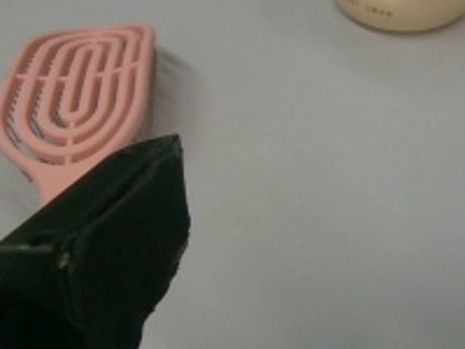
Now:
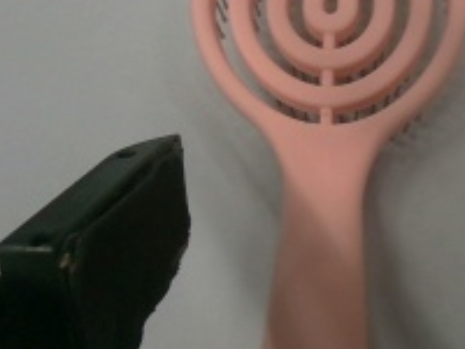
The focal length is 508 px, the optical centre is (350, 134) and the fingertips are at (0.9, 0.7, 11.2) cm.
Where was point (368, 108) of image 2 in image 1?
[90, 152]
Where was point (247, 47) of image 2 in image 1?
[23, 133]
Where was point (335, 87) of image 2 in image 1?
[74, 145]
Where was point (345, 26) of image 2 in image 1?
[81, 117]
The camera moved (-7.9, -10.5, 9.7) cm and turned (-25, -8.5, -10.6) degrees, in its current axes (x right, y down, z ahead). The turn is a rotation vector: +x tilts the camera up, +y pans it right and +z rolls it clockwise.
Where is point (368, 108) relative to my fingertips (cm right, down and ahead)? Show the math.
Match in image 1: (90, 152)
Lens distortion: small
Without the rotation = (90, 152) rotated by (25, 8.5, 10.6) degrees = (181, -119)
Disparity in y = -119 - 108 = -227 px
Pixels from centre = -119 - 134 = -253 px
Depth = (focal length × move down - pixels from centre × move ahead) / disparity = (508 × (-10.5) - (-253) × 9.7) / (-227) = (-5334 - (-2454.1)) / (-227) = -2879.9 / (-227) = 12.7 cm
Right of the camera = (x - centre x) × depth / focal length = (368 - 350) × 12.7 / 508 = 0.5 cm
Down from the camera = (y - centre y) × depth / focal length = (108 - 134) × 12.7 / 508 = -0.7 cm
From the fingertips = (right, down, depth) - fingertips = (0.5, -0.7, 12.7) - (0.9, 0.7, 11.2) = (-0.4, -1.4, 1.5) cm
Between the fingers? no
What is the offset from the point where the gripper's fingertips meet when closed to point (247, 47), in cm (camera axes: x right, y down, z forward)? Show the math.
Match in image 1: (23, 133)
Lens distortion: small
Without the rotation = (23, 133) rotated by (25, 8.5, 10.6) degrees = (115, -152)
Disparity in y = -152 - 47 = -199 px
Pixels from centre = -152 - 134 = -286 px
Depth = (focal length × move down - pixels from centre × move ahead) / disparity = (508 × (-10.5) - (-286) × 9.7) / (-199) = (-5334 - (-2774.2)) / (-199) = -2559.8 / (-199) = 12.9 cm
Right of the camera = (x - centre x) × depth / focal length = (247 - 350) × 12.9 / 508 = -2.6 cm
Down from the camera = (y - centre y) × depth / focal length = (47 - 134) × 12.9 / 508 = -2.2 cm
From the fingertips = (right, down, depth) - fingertips = (-2.6, -2.2, 12.9) - (0.9, 0.7, 11.2) = (-3.5, -2.9, 1.7) cm
Between the fingers? no
